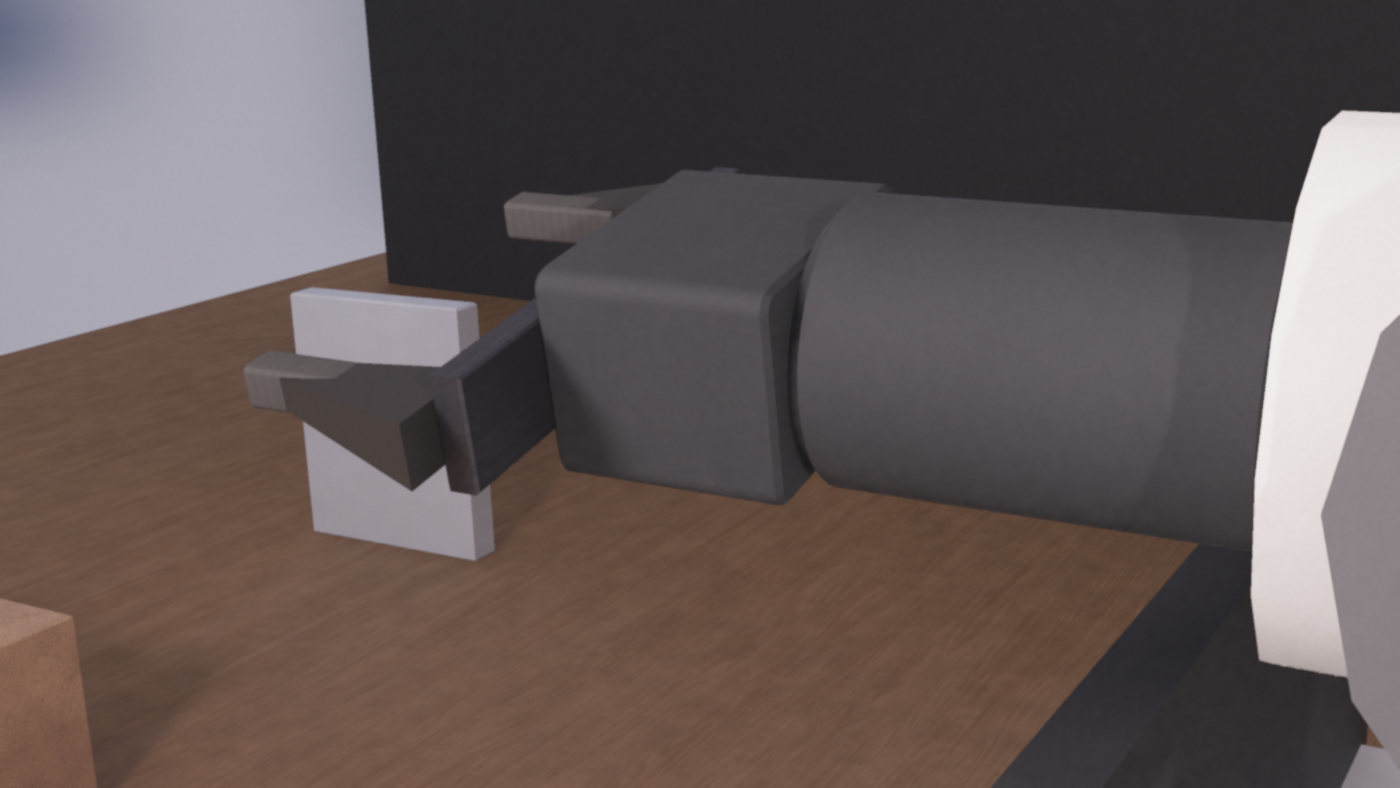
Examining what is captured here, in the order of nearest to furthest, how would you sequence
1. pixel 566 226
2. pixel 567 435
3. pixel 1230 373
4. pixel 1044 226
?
1. pixel 1230 373
2. pixel 1044 226
3. pixel 567 435
4. pixel 566 226

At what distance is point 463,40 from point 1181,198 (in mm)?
2147

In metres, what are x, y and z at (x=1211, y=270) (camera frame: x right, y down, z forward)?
(0.072, -0.017, 0.244)

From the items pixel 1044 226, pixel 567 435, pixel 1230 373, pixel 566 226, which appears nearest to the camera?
pixel 1230 373

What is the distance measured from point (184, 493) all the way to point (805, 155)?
5.829 feet

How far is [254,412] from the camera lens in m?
3.950

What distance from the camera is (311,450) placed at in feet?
10.132

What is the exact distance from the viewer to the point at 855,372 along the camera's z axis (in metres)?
0.263

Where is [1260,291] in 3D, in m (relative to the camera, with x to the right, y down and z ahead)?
(0.077, -0.014, 0.240)

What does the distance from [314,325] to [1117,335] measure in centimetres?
286.1

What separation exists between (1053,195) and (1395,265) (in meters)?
3.852

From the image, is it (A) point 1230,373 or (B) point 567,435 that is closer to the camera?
(A) point 1230,373

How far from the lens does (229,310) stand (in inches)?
198.99

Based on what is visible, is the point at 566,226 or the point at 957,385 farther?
the point at 566,226

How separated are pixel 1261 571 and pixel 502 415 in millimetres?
118

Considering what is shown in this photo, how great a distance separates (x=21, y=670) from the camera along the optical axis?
2.032 meters

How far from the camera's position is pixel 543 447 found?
3.596 m

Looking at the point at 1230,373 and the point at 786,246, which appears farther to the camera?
the point at 786,246

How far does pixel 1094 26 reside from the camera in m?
3.824

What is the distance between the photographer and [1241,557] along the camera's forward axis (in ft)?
1.538

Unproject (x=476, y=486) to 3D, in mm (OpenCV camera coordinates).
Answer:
(-35, 15, 273)

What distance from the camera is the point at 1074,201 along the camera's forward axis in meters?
3.949

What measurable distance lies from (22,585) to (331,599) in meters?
0.558
